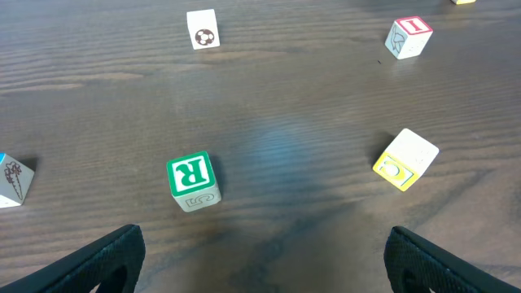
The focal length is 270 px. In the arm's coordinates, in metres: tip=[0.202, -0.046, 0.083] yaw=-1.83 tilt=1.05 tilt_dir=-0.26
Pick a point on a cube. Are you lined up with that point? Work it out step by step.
Cube: pixel (411, 31)
Going straight down, the gripper lands at: (261, 278)
Error right in the image ≈ 0.153 m
Error up in the image ≈ 0.226 m
Image right, in the arm's axes = (cos(yaw), sin(yaw)) = (cos(-1.83), sin(-1.83)) = (-0.256, -0.967)
Image up, in the arm's axes = (-sin(yaw), cos(yaw)) = (0.967, -0.256)
Move = error right × image right + error up × image up = 0.153 × (-0.256, -0.967) + 0.226 × (0.967, -0.256) = (0.179, -0.206) m
Target = tip + move = (0.202, -0.046) + (0.179, -0.206) = (0.381, -0.252) m
Distance to move = √(0.179² + (-0.206)²) = 0.273 m
Lined up (within 0.02 m)? 0.273 ≥ 0.02, so no
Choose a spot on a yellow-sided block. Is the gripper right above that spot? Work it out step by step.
Yellow-sided block: pixel (393, 170)
Going straight down, the gripper lands at: (261, 278)
Error right in the image ≈ 0.100 m
Error up in the image ≈ 0.072 m
Image right, in the arm's axes = (cos(yaw), sin(yaw)) = (cos(-1.83), sin(-1.83)) = (-0.256, -0.967)
Image up, in the arm's axes = (-sin(yaw), cos(yaw)) = (0.967, -0.256)
Move = error right × image right + error up × image up = 0.100 × (-0.256, -0.967) + 0.072 × (0.967, -0.256) = (0.044, -0.115) m
Target = tip + move = (0.202, -0.046) + (0.044, -0.115) = (0.246, -0.161) m
Distance to move = √(0.044² + (-0.115)²) = 0.123 m
Lined up (within 0.02 m)? 0.123 ≥ 0.02, so no
